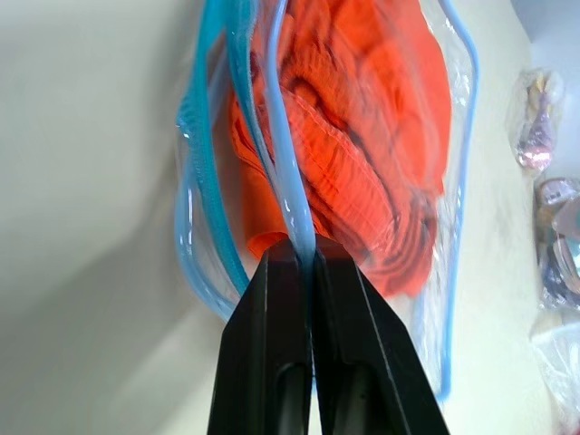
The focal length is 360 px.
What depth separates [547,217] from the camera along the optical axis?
50.2 centimetres

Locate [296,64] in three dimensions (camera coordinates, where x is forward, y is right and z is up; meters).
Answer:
(0.137, 0.005, 0.059)

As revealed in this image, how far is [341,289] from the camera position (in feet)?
0.230

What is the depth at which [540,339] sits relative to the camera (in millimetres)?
428

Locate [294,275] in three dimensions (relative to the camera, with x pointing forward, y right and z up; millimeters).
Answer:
(73, 2, -12)

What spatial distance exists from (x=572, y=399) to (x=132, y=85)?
577mm

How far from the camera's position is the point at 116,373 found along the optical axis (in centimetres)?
11.2

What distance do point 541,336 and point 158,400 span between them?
0.481m

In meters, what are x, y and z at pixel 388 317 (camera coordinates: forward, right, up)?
(0.068, 0.020, -0.019)

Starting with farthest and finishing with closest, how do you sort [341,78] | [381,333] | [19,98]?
[341,78] → [19,98] → [381,333]

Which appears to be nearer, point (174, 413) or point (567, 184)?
point (174, 413)

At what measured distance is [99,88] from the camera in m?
0.124

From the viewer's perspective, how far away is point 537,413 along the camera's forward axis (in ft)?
1.265

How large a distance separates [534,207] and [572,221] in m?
0.050

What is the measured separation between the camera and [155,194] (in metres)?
0.130

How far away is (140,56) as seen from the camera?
13.6 centimetres

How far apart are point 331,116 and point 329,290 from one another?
9.4 centimetres

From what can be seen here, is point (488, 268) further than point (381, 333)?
Yes

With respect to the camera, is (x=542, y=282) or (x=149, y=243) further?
(x=542, y=282)

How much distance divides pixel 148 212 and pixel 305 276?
7.1cm

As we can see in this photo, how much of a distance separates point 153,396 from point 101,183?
7.3 cm

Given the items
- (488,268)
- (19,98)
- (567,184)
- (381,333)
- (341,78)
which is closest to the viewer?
(381,333)

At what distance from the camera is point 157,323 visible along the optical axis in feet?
0.403
